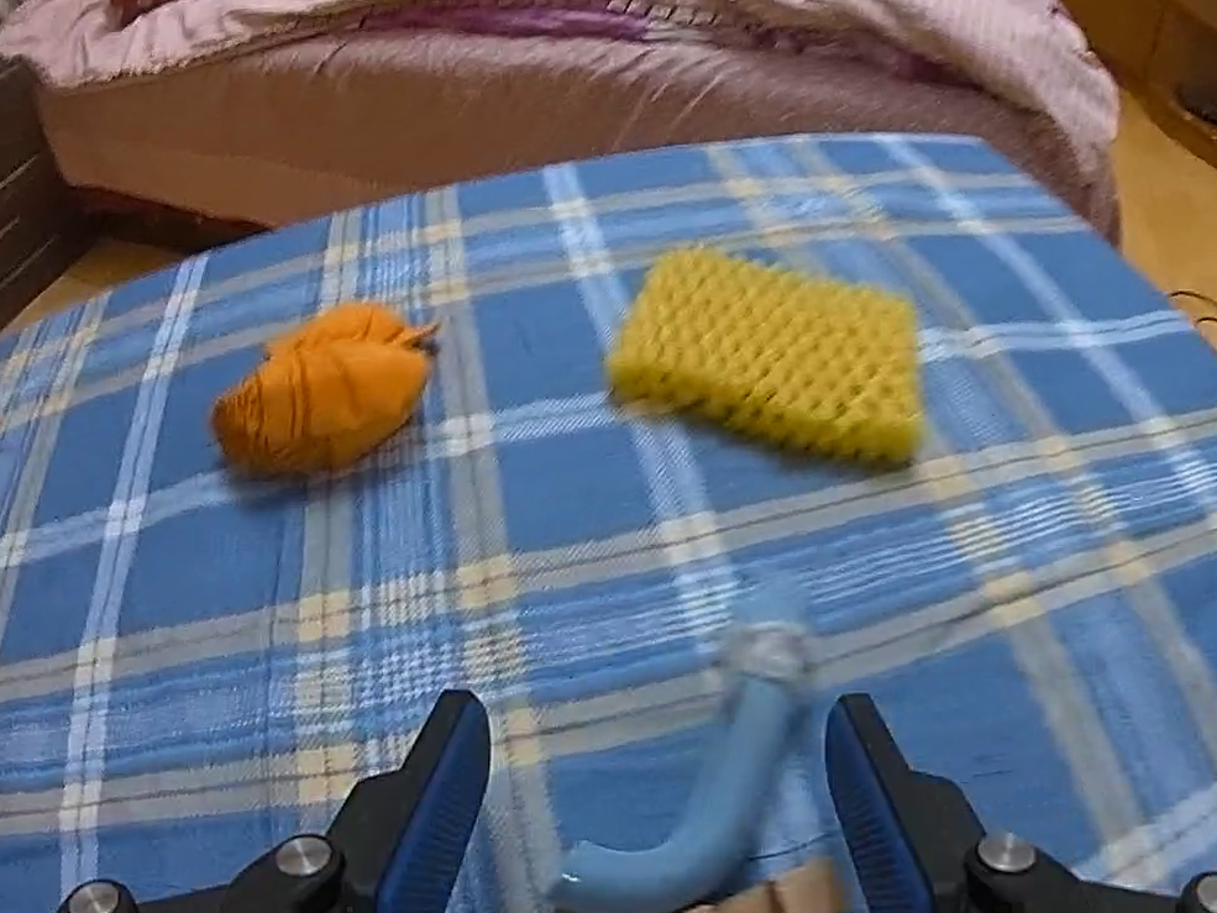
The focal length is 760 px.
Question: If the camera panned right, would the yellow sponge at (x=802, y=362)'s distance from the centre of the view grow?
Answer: No.

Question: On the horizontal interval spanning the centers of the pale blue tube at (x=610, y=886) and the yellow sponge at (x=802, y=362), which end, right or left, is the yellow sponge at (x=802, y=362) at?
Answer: Right.

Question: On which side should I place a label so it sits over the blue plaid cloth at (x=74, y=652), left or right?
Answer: Left.

